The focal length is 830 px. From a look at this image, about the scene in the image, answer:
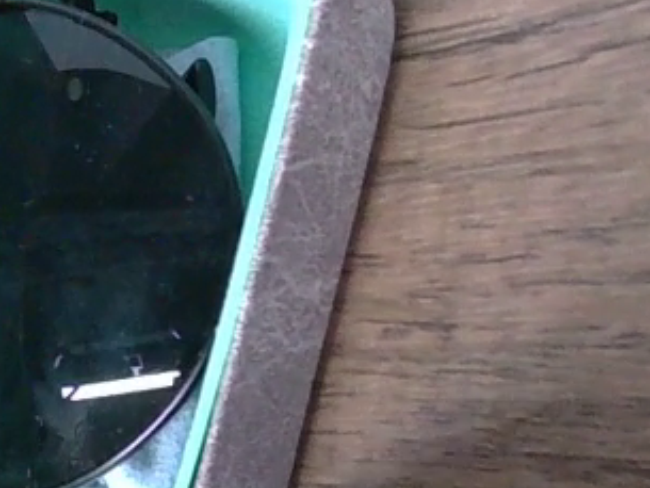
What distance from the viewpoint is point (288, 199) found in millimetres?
81

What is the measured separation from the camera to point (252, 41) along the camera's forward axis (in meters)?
0.094

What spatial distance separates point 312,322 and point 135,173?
26 mm

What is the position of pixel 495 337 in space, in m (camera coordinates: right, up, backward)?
(0.017, -0.009, -0.084)

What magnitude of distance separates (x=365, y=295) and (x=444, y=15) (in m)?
0.030

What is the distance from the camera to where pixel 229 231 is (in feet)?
0.284

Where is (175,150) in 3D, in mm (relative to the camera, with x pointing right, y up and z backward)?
(-16, 10, -90)

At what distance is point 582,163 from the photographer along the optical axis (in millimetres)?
81

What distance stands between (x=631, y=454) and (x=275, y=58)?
0.175ft

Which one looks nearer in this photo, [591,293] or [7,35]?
[591,293]

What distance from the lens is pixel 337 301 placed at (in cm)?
9.5

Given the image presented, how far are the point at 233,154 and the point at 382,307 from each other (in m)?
0.024

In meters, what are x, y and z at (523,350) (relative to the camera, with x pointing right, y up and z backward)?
(0.019, -0.011, -0.082)

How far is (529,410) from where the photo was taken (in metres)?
0.082

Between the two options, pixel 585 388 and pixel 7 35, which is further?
pixel 7 35

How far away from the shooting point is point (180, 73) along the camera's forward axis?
98mm

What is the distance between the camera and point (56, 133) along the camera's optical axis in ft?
0.319

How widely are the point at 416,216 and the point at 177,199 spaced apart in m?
0.025

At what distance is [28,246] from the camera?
98mm

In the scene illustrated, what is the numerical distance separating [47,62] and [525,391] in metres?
0.066
